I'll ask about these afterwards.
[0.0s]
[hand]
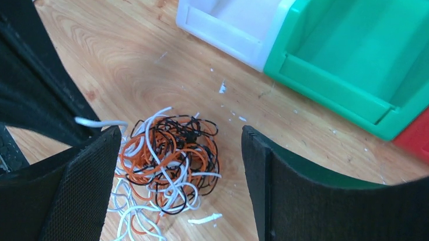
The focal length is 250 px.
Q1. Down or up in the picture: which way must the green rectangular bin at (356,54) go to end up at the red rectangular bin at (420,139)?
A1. down

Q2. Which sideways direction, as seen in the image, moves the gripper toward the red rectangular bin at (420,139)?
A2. right

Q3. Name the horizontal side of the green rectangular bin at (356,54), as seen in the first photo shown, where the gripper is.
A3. left

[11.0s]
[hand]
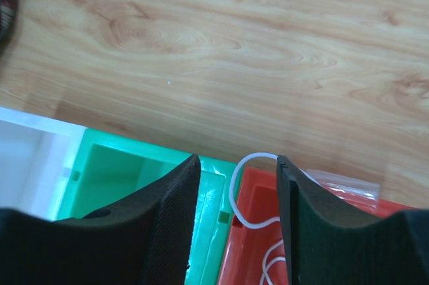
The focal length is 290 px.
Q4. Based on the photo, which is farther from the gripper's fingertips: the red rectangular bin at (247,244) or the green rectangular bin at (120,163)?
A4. the green rectangular bin

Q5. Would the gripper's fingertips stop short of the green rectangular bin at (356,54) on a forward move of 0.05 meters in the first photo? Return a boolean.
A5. true

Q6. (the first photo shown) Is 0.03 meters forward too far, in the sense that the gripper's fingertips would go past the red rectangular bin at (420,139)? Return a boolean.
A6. true

